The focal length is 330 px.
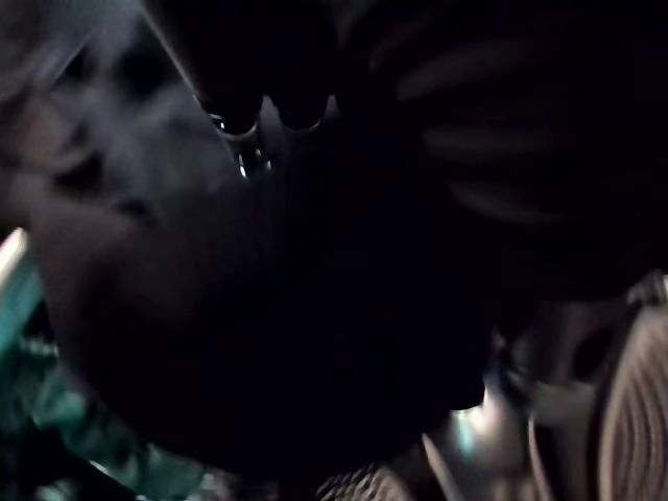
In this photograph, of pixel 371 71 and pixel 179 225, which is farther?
pixel 179 225

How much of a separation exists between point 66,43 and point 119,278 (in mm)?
81

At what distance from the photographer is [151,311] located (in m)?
0.10

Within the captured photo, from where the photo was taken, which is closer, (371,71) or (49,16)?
(371,71)

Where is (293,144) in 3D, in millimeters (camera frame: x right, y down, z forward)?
(-13, -35, 90)

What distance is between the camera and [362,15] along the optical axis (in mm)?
77

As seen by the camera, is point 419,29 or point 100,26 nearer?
point 419,29

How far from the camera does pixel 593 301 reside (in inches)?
3.32

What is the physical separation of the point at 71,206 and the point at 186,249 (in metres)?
0.04

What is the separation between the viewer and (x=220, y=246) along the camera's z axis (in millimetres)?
95

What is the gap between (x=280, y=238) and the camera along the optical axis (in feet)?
0.32

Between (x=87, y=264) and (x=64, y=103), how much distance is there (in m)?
0.06

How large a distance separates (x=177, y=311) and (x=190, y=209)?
30 millimetres

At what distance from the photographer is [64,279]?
0.319ft

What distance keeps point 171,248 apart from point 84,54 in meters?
0.07

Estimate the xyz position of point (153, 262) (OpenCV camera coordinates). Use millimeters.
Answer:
(-54, -2, 94)

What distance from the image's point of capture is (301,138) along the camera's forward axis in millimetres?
89

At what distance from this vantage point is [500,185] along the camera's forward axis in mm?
65

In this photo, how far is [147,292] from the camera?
0.10 meters

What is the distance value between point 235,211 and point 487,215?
0.07 metres

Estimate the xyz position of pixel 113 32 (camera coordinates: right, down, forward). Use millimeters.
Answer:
(-72, -76, 103)
